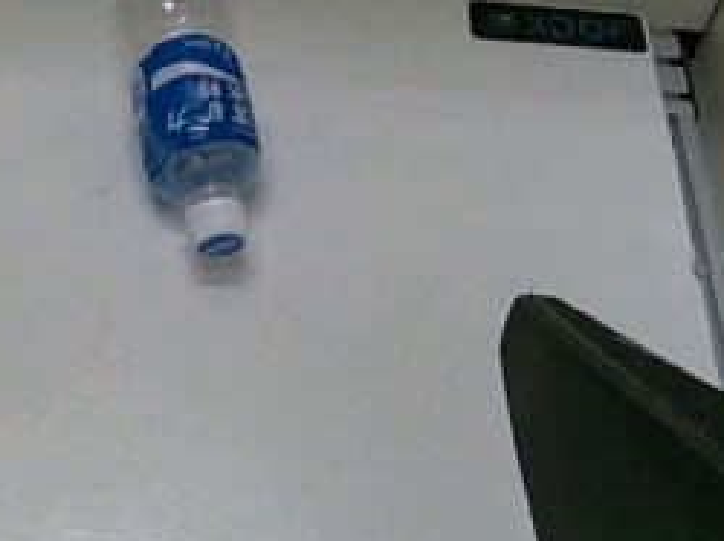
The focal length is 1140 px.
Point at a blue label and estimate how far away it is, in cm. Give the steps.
Location: (192, 102)
Edges: (138, 116), (245, 89)
Apparent size = √((245 − 138)² + (116 − 89)²) = 110 px
True size ≈ 5.8 cm
Depth = focal length × true size / apparent size = 1140 × 5.8 / 110 = 60.1 cm
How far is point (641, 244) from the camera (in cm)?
62.0
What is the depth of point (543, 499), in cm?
13.5
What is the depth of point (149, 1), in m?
0.642
